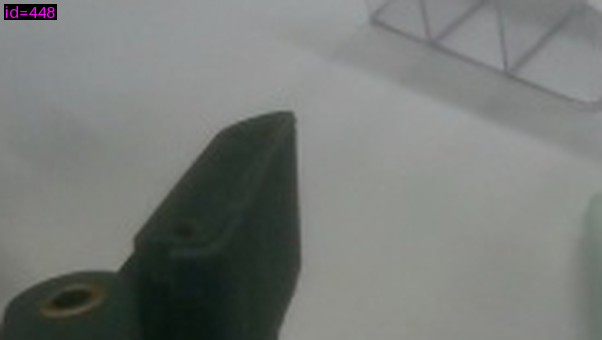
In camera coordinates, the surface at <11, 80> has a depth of 381 millimeters.
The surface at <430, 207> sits 248 millimeters from the camera.
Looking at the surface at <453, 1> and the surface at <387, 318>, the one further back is the surface at <453, 1>.
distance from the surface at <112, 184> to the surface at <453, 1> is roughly 156 millimeters
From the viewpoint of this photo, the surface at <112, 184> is 304 millimeters away.
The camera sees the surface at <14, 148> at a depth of 341 millimeters.
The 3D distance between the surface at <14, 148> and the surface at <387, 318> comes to 200 millimeters.
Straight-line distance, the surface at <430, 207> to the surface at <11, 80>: 238 millimeters.
